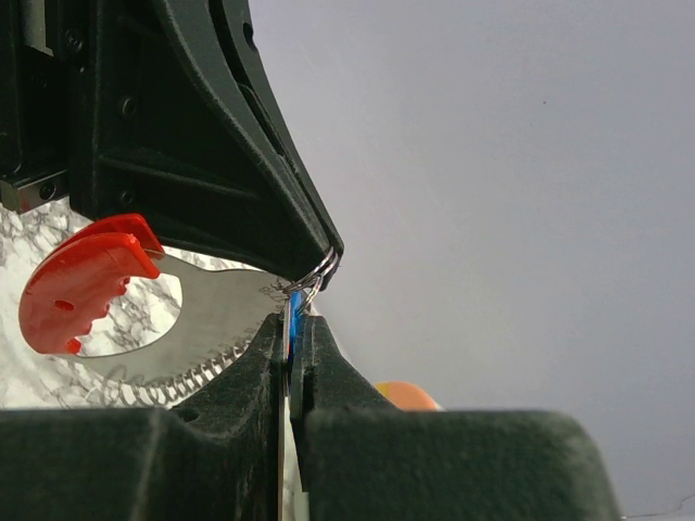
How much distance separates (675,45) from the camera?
54.6cm

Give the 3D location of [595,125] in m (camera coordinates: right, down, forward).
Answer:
(0.309, -0.169, 0.606)

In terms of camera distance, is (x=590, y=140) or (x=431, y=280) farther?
(x=431, y=280)

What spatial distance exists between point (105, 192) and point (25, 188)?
21 mm

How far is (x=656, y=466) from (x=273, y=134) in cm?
82.0

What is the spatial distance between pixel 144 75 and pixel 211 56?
22 mm

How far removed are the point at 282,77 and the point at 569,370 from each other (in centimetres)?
64.5

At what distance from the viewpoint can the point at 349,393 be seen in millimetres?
84

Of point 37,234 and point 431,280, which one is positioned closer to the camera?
point 37,234

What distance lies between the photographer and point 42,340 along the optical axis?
6.61 inches

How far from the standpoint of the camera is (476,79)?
2.125 feet

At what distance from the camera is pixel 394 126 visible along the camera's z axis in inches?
28.26

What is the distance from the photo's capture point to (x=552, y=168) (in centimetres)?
64.4

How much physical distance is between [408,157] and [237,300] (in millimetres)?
601

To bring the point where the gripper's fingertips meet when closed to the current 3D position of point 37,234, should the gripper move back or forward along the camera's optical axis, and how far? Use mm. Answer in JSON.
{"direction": "forward", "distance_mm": 392}

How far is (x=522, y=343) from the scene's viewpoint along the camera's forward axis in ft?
2.44

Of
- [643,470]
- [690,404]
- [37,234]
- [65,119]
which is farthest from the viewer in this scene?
[643,470]

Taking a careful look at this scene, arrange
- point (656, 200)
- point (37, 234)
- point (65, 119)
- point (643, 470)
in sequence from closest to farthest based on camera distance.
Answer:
1. point (65, 119)
2. point (37, 234)
3. point (656, 200)
4. point (643, 470)

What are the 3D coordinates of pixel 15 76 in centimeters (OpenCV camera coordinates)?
(-8.4, -4.7, 11.4)

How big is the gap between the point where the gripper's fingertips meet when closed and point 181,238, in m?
0.05

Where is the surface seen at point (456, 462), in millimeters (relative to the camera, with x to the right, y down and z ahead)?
(7, 14, 32)

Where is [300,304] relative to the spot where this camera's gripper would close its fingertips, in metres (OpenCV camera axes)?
(0.001, -0.005, 0.001)

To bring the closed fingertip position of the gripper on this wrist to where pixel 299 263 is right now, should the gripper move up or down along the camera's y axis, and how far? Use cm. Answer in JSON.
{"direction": "up", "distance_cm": 1.8}

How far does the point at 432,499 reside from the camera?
1.21 inches

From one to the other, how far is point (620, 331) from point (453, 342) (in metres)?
0.24

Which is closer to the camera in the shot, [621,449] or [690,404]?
[690,404]

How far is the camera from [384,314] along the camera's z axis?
0.84 m
